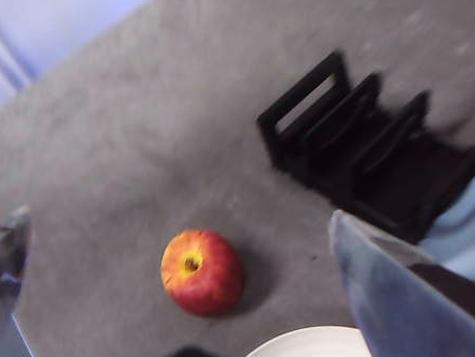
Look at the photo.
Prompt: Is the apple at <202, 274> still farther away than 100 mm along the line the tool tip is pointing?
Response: Yep.

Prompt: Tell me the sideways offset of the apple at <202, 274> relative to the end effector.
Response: 16 mm right.

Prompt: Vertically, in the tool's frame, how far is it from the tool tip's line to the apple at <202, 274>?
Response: 182 mm down.

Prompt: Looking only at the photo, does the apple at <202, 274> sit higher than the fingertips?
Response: Nope.

